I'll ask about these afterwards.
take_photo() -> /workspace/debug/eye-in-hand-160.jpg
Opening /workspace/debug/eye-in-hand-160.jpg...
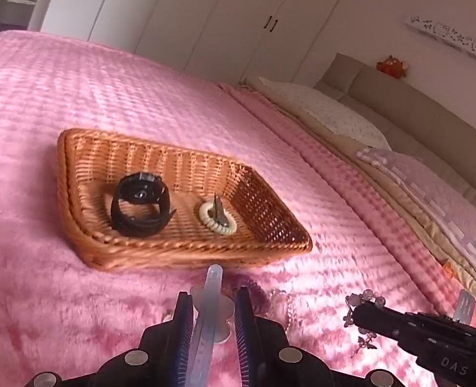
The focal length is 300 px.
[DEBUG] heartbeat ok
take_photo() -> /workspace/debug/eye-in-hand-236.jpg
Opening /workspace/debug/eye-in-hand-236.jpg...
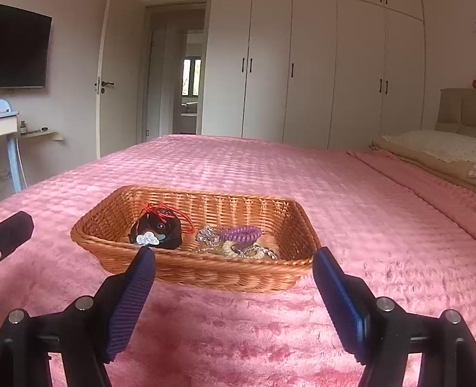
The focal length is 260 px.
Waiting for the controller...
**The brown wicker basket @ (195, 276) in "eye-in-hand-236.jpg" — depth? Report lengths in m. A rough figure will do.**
0.27 m.

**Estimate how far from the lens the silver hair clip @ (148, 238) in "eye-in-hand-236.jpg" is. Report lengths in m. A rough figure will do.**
0.30 m.

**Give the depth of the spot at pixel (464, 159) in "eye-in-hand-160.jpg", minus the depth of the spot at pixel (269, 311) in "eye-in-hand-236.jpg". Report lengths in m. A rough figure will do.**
0.97 m.

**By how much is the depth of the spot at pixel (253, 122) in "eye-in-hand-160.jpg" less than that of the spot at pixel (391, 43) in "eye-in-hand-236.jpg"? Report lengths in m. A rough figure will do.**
0.63 m.

